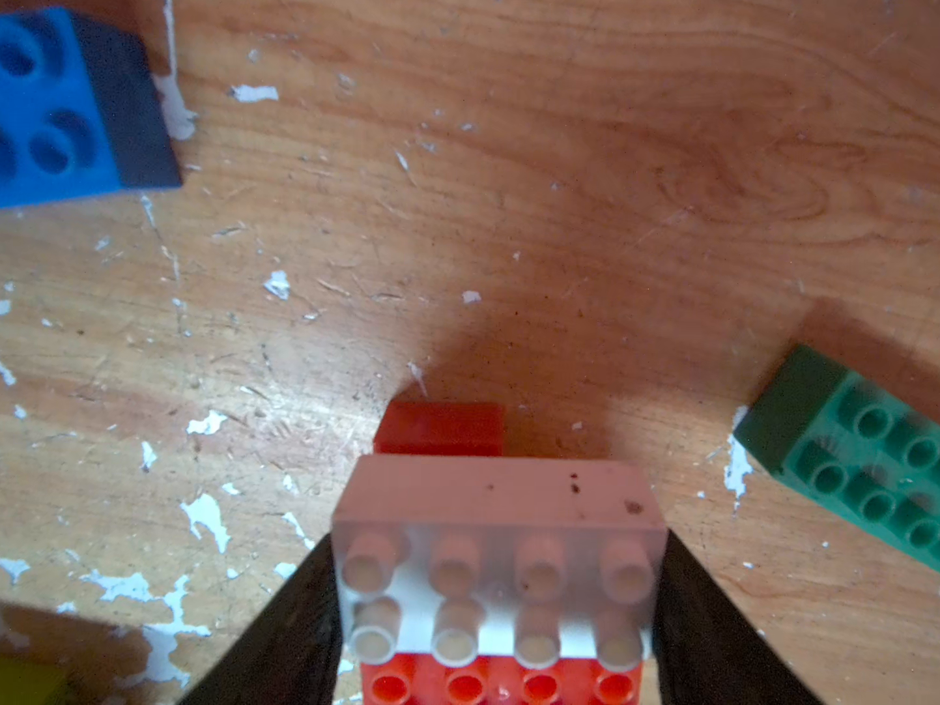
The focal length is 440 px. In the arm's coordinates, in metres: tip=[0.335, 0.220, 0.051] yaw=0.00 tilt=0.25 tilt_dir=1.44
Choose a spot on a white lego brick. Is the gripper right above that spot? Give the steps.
White lego brick: pixel (498, 552)
Spot straight below the gripper: (504, 555)
Gap right in the picture ≈ -0.002 m
Gap up in the picture ≈ 0.011 m
Picture right, in the arm's axes = (cos(yaw), sin(yaw)) = (cos(0.00), sin(0.00)) = (1.000, 0.000)
Picture up, in the arm's axes = (-sin(yaw), cos(yaw)) = (0.000, 1.000)
Move = gap right × picture right + gap up × picture up = -0.002 × (1.000, 0.000) + 0.011 × (0.000, 1.000) = (-0.002, 0.011) m
New position = tip + move = (0.335, 0.220) + (-0.002, 0.011) = (0.333, 0.231) m
Distance to move = √((-0.002)² + 0.011²) = 0.011 m
Lined up (within 0.02 m)? 0.011 < 0.02, so yes
